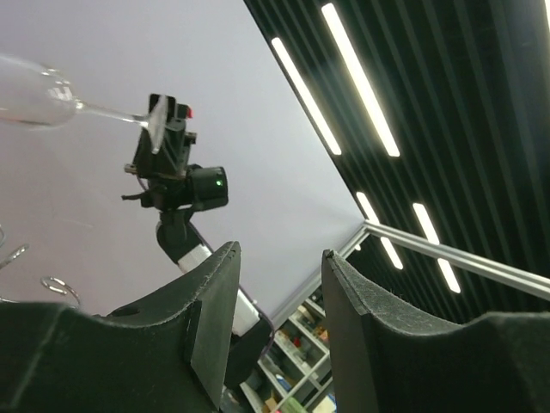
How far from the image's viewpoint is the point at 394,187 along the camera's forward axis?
9.933 ft

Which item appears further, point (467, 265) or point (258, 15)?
point (258, 15)

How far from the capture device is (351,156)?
324.1 cm

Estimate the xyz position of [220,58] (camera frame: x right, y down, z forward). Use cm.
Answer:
(-14.3, -35.9, 79.6)

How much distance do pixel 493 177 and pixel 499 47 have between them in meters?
0.83

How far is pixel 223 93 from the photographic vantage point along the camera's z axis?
2.675 ft

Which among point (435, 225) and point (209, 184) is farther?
point (435, 225)

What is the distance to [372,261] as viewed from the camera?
4389mm

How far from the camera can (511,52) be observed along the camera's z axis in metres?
1.58

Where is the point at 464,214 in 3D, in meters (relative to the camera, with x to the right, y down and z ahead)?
(1.412, 0.039, 2.553)

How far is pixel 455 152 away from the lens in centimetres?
217.6

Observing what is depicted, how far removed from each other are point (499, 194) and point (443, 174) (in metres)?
0.37

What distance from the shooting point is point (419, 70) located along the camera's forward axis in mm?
2004

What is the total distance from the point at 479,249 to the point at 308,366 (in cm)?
256.1

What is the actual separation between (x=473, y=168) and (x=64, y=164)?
2326 mm

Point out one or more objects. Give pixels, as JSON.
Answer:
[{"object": "glass", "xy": [33, 95]}]

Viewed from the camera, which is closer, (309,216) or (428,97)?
(309,216)

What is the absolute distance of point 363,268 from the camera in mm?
4594
